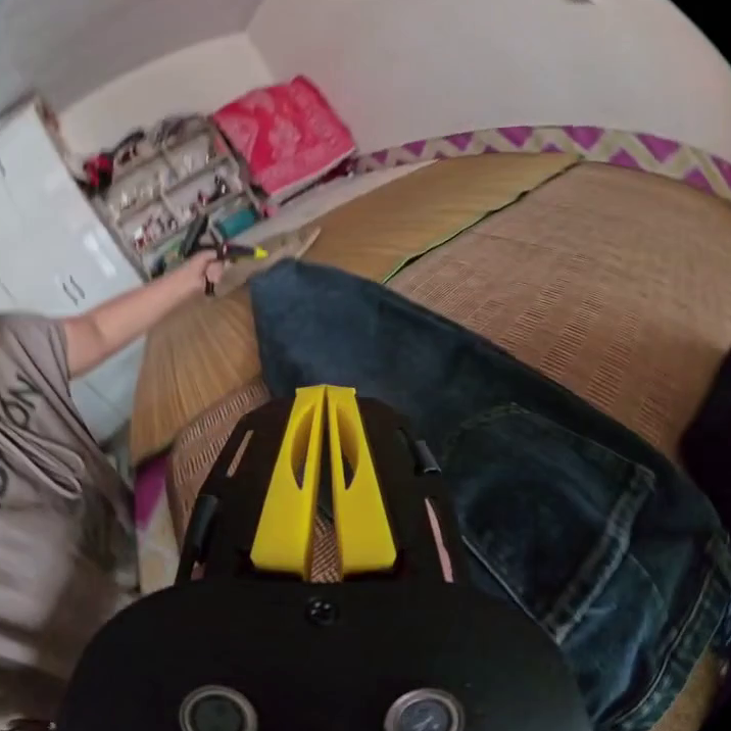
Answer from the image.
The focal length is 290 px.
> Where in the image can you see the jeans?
(x=410, y=351)
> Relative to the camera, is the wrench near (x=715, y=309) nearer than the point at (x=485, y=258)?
I can't tell, because I don't see any wrench.
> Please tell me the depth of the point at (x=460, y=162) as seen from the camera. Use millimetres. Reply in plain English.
Close to 2180 mm.
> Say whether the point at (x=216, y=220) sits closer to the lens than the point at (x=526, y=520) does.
no
